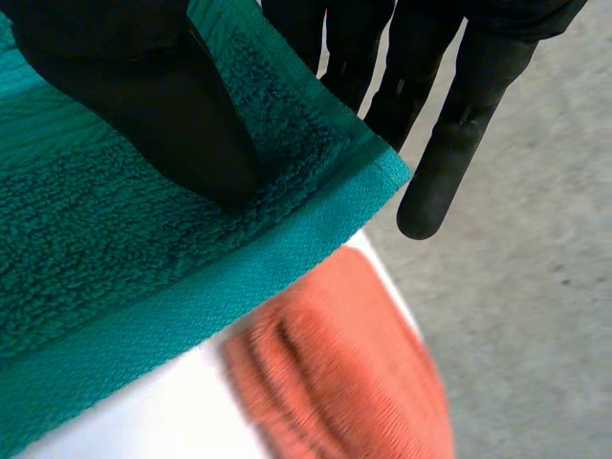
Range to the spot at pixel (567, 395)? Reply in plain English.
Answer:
From where the picture was taken, the spot at pixel (567, 395) is about 54.1 cm away.
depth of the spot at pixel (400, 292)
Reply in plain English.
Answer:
From where the picture was taken, the spot at pixel (400, 292) is about 58.3 cm away.
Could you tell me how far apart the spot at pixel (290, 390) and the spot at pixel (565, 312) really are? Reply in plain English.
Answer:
The spot at pixel (565, 312) lies at a distance from the spot at pixel (290, 390) of about 50.1 cm.
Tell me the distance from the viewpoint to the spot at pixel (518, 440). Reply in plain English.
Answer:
In camera coordinates, the spot at pixel (518, 440) has a depth of 58.3 cm.
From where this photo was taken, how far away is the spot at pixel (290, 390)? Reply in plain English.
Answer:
The camera depth at the spot at pixel (290, 390) is 17.5 cm.
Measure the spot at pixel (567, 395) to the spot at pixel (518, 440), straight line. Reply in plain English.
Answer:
The distance from the spot at pixel (567, 395) to the spot at pixel (518, 440) is 10.9 cm.
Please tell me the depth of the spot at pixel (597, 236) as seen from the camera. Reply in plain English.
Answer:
The spot at pixel (597, 236) lies at roughly 47.8 cm from the camera.
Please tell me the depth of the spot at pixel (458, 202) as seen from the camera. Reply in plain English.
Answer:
The camera depth at the spot at pixel (458, 202) is 52.2 cm.
